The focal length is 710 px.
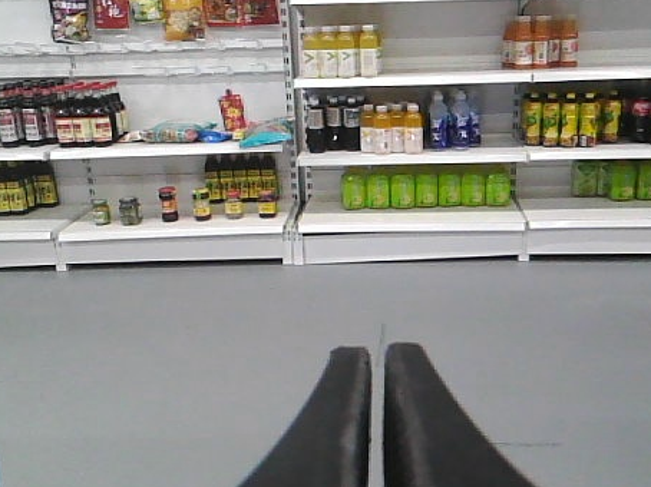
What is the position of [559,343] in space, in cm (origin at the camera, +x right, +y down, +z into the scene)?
(70.0, 29.9, 210.5)

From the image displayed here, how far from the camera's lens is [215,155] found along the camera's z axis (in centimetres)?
299.0

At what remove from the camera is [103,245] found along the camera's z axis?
9.300 feet

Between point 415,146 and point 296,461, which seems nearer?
point 296,461

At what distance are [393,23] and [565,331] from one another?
1397mm

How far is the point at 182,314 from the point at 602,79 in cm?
182.9

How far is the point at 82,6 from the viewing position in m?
2.88

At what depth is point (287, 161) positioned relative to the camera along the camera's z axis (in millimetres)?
3001

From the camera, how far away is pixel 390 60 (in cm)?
286.3

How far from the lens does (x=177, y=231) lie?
2.80 metres

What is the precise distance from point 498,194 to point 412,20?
776mm

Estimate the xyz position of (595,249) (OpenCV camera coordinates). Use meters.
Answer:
(1.028, 0.025, 2.663)

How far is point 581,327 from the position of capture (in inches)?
86.44

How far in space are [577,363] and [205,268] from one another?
4.812ft

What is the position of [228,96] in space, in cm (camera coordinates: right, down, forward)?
(-40.0, -60.8, 294.6)

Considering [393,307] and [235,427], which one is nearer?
[235,427]

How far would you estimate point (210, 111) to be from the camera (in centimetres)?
301.8

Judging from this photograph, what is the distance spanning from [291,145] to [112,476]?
5.276 feet

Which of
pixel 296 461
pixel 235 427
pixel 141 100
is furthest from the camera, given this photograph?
pixel 141 100

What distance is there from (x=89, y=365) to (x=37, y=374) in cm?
13.9

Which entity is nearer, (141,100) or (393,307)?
(393,307)

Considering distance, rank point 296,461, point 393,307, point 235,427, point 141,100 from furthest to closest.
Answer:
point 141,100 > point 393,307 > point 235,427 > point 296,461

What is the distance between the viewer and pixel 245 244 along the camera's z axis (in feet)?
9.16
